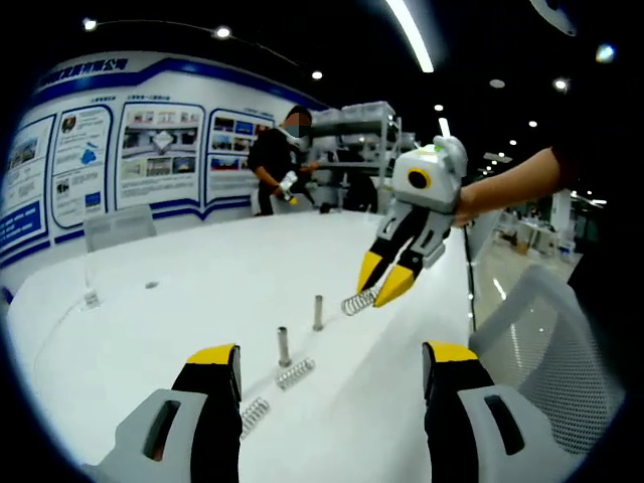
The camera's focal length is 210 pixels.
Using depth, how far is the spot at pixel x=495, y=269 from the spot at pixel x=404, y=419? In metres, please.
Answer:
Straight line: 3.22 m.
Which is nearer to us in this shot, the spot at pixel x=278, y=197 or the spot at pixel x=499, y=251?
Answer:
The spot at pixel x=278, y=197.
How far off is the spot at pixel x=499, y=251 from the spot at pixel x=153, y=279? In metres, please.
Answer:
I'd say 4.75 m.
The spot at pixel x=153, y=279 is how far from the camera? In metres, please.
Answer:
About 0.40 m from the camera.
